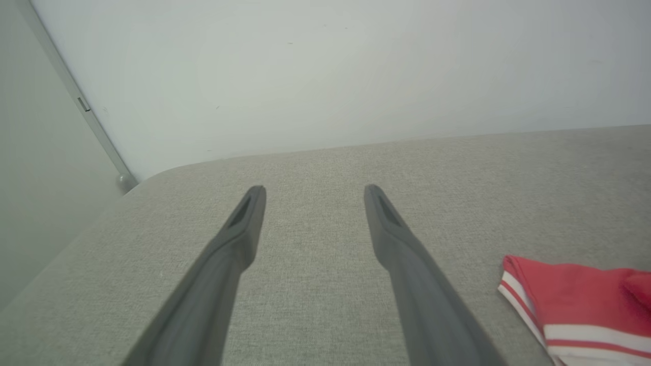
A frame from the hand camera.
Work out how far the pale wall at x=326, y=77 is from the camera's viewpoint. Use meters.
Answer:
0.562
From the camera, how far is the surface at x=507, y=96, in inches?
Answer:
21.9
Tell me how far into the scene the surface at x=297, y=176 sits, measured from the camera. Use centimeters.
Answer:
36.2
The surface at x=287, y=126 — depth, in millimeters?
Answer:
635
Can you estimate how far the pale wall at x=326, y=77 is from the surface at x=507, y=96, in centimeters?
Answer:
41.9
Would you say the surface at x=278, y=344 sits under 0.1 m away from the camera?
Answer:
No
